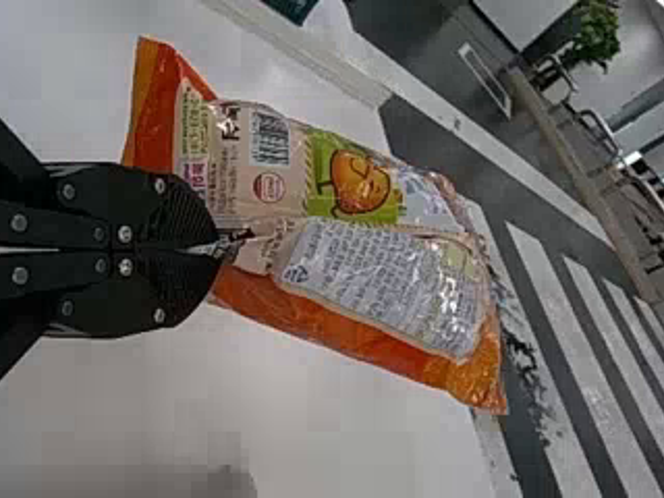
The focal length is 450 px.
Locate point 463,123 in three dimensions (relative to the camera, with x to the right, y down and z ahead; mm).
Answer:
(1217, -1160, 4089)

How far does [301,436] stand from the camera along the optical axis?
37.1 centimetres

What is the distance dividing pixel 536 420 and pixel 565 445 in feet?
0.76

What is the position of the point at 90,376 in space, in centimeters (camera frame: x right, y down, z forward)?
(-15.5, 8.2, 29.7)

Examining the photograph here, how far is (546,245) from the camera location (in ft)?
12.33

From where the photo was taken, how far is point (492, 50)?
790.6cm

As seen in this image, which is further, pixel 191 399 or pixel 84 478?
pixel 191 399

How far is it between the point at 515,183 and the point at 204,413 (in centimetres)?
428.7

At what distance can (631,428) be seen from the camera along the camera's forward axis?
2849 millimetres

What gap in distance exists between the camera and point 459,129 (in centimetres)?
387.7

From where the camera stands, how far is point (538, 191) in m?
4.60

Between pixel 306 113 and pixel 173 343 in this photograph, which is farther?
pixel 306 113

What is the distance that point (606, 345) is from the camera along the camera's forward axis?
134.72 inches

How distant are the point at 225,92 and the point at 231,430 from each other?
400mm

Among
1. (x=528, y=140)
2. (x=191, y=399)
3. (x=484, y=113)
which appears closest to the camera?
(x=191, y=399)

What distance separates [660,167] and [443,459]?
45.441 ft

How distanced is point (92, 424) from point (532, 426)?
2218 mm

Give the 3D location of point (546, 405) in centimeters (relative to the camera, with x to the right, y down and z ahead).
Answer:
(111.0, 81.1, 226.7)

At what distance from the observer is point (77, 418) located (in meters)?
0.28

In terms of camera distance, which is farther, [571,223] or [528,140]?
[528,140]

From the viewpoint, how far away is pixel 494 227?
10.356 feet

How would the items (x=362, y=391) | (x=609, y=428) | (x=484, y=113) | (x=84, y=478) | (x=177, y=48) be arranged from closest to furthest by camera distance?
(x=84, y=478) < (x=362, y=391) < (x=177, y=48) < (x=609, y=428) < (x=484, y=113)

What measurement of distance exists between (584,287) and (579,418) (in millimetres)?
1757
